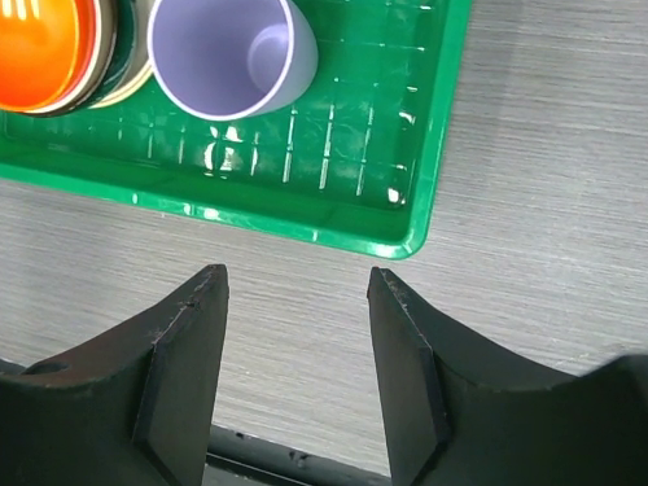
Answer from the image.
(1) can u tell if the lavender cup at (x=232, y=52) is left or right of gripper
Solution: My answer: left.
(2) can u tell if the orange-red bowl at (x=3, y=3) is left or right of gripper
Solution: My answer: left.
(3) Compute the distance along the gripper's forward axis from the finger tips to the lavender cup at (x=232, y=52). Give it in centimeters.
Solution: Approx. 21.4cm.
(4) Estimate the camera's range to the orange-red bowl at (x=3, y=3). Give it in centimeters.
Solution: I'd estimate 29.7cm.
